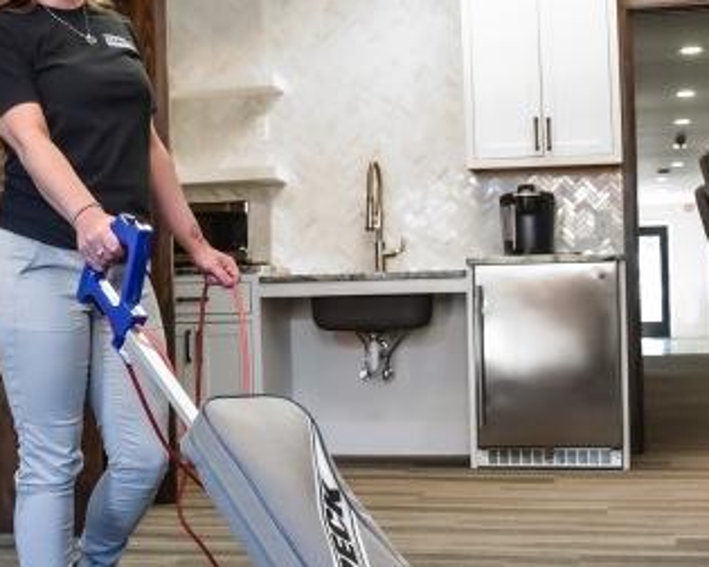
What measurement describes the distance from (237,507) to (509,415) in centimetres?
413

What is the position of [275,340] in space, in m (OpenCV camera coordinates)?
(-0.35, 0.26, 5.99)

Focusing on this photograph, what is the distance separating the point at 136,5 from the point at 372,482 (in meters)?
2.06

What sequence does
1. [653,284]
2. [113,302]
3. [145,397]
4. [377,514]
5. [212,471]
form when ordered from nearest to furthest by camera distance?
[212,471] → [113,302] → [145,397] → [377,514] → [653,284]

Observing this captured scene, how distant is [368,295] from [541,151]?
0.96m

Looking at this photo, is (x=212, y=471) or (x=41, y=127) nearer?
(x=212, y=471)

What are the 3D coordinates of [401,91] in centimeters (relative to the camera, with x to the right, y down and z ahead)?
(21, -88, 619)

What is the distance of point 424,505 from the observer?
15.1 ft

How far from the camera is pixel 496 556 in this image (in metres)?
3.53

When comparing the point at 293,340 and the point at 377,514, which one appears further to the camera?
the point at 293,340

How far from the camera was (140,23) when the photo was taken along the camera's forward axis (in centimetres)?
466

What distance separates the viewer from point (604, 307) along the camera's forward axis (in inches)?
214

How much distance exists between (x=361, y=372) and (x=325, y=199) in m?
0.82

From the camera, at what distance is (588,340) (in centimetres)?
545

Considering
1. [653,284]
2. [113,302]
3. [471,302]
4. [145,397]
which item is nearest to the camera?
[113,302]

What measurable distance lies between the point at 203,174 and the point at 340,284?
990 mm

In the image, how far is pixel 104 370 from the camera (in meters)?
2.25

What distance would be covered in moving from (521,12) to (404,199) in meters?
0.97

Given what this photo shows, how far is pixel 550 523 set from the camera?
412cm

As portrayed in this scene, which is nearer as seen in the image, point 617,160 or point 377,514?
point 377,514

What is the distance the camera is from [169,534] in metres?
3.97

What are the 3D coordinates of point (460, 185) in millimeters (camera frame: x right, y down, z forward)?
(474, -439, 6102)

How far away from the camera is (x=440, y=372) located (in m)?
6.03
